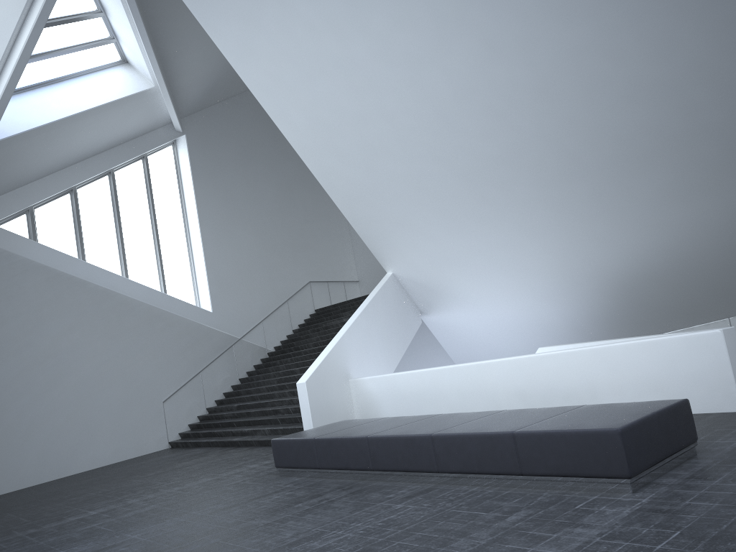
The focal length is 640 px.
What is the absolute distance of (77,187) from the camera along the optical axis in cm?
1761

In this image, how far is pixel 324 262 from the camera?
25.5 meters

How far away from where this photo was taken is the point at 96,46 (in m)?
15.8

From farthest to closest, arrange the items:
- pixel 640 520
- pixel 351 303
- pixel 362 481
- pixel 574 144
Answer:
pixel 351 303
pixel 574 144
pixel 362 481
pixel 640 520

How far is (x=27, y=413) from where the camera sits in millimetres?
14637

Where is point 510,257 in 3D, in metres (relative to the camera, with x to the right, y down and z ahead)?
(3.20, -0.41, 14.28)

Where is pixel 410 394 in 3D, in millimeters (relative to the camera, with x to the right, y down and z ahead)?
(851, 2408, 12906)

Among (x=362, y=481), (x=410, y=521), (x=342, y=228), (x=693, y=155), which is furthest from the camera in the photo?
(x=342, y=228)

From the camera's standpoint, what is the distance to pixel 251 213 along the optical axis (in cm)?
2254

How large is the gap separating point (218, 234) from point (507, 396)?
12.8 metres

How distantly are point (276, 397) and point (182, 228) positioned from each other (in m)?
6.97

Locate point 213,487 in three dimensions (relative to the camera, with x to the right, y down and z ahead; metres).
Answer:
(-2.38, 3.25, 9.79)

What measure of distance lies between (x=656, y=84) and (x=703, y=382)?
161 inches

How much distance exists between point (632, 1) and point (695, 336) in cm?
443

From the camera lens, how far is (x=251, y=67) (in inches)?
505

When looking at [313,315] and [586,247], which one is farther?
[313,315]

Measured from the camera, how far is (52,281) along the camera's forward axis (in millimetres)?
15806

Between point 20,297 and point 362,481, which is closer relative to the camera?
point 362,481

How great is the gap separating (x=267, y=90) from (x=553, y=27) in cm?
656

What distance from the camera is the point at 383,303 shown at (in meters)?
17.1

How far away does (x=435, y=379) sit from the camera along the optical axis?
12338 millimetres

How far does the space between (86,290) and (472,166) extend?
34.7 feet

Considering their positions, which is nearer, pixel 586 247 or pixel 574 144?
pixel 574 144
